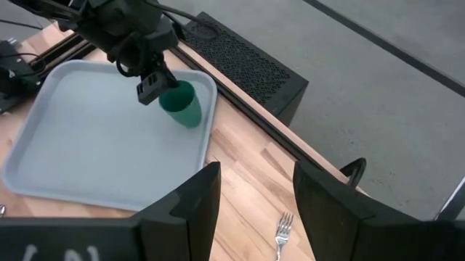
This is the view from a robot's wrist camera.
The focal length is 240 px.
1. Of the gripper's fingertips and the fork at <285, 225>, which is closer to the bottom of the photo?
The fork at <285, 225>.
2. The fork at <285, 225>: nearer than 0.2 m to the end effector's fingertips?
No.
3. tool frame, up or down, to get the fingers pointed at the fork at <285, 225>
Down.
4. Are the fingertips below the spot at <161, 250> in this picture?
No.
